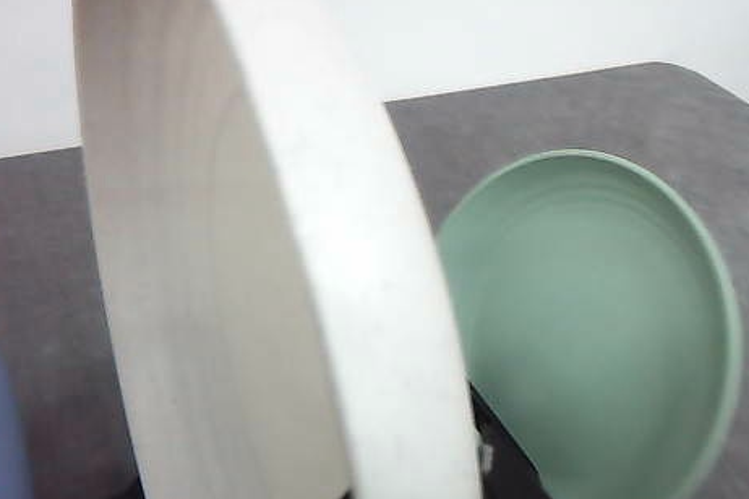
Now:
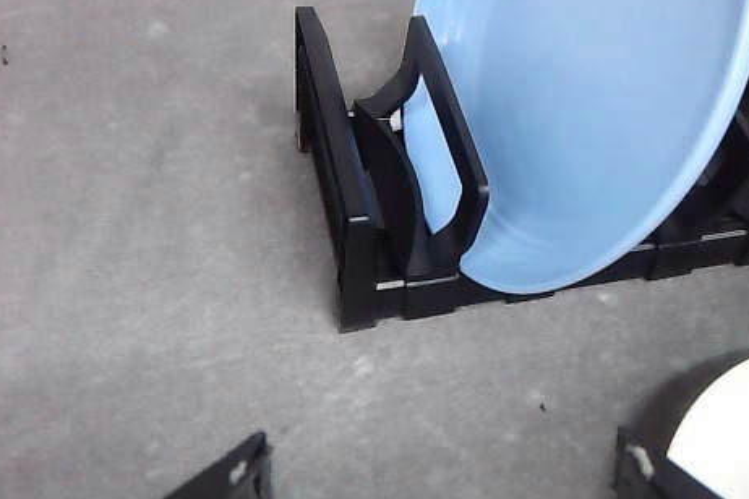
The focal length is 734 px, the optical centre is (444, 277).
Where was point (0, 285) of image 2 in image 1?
out of view
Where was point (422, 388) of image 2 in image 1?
out of view
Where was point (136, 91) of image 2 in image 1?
out of view
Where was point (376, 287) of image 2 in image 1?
out of view
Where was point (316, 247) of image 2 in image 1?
out of view
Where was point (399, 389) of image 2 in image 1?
out of view
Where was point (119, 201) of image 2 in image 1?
out of view
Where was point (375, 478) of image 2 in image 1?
out of view
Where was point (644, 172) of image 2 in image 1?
out of view
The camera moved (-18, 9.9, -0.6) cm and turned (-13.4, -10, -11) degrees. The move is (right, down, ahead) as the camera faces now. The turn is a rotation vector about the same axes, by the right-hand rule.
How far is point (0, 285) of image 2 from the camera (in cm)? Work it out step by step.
Same point in image 1: out of view, so can't triangulate
Depth by eye ≈ 31.5 cm
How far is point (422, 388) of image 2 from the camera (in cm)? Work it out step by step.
Same point in image 1: out of view, so can't triangulate
Depth by eye ≈ 31.9 cm
